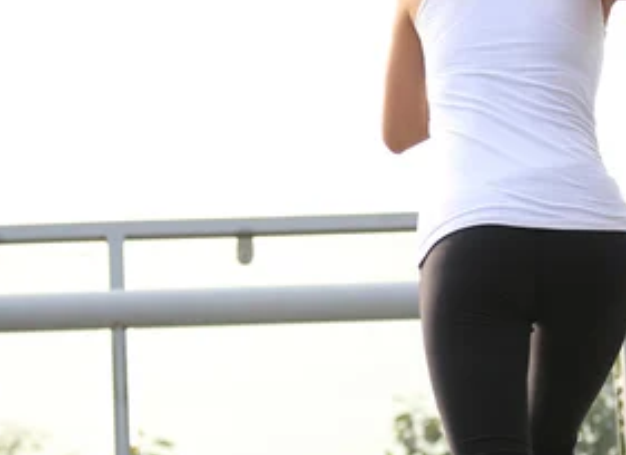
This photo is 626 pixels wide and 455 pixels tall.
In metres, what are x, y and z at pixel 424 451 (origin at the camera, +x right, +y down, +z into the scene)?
(0.35, 0.70, 12.45)

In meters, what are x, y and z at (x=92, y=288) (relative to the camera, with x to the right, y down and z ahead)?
(-0.71, 0.20, 12.72)

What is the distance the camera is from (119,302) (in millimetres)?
12431

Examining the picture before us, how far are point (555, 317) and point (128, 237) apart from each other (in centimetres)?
633

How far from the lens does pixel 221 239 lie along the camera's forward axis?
13.2 metres

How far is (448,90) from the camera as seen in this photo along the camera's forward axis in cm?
690

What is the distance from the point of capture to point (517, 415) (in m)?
6.52

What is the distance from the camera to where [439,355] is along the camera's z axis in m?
6.57

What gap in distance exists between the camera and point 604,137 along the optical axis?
7.02 meters

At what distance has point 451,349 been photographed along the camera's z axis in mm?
6531

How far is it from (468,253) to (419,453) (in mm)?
5963

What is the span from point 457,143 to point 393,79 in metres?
0.53

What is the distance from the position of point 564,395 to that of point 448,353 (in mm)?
425

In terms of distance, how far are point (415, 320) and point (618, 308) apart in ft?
20.1

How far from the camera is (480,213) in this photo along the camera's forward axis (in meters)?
6.54

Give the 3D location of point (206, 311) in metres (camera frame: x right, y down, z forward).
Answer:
(-0.34, 0.26, 12.56)

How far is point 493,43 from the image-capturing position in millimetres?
6818

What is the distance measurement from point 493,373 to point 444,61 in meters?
0.70
